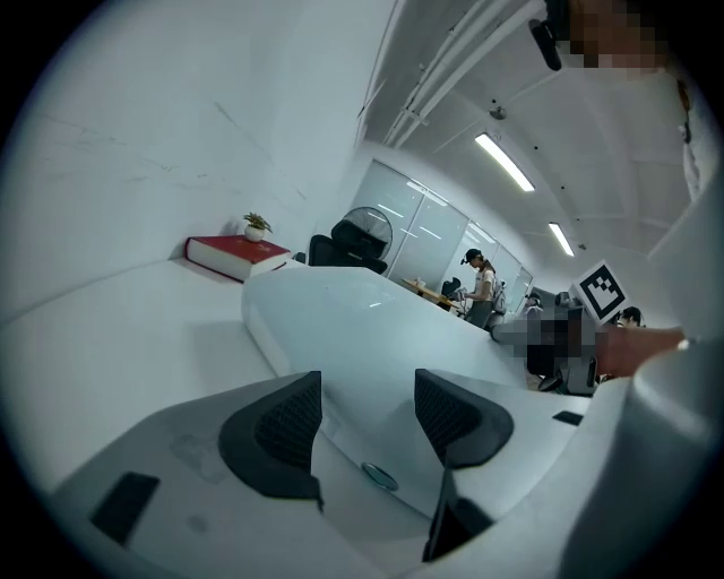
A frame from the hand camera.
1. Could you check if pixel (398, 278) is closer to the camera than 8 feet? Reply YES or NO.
NO.
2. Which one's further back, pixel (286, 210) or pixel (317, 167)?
pixel (317, 167)
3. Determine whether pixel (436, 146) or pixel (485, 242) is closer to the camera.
pixel (436, 146)
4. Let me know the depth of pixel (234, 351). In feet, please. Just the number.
0.5
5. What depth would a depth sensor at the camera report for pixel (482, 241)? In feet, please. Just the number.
10.0
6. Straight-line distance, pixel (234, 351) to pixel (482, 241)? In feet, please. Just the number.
13.2
